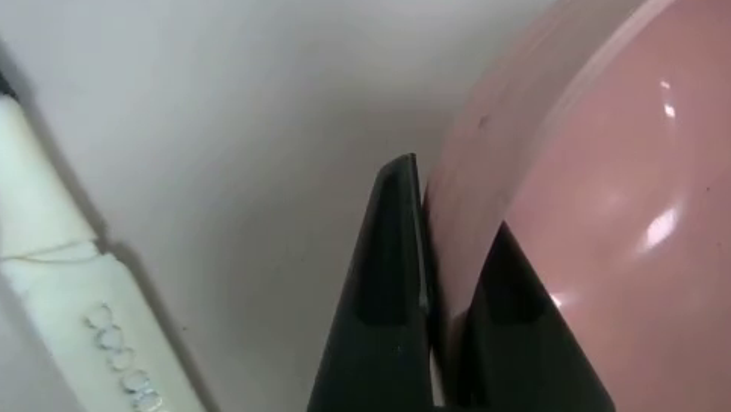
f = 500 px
**Does the bowl located at (665, 179) fall at a range of less than 10 cm from the camera? Return a boolean.**
False

**Give the depth of the surface at (485, 5) relative to the camera. I need it in cm. A rough figure will do.**
Approximately 21 cm

**Kindly provide the distance between the bowl located at (665, 179) and the surface at (271, 276). I need it in cm. A rough figure will do.**
Approximately 13 cm

**How far is the surface at (85, 20) from where the picture was taken, in cm? A rough figure will do.**
Approximately 17 cm

**is the surface at (489, 179) closer than 18 cm to the camera
Return a boolean.**
True

**Which is the more distant of the surface at (271, 276) and the surface at (68, 361)?**
The surface at (271, 276)

**i need the depth for the surface at (21, 409)
I need it in cm. A rough figure will do.**
Approximately 15 cm

**What is the distance between the camera and the surface at (168, 232), in cm? A rough figure will do.**
Approximately 16 cm

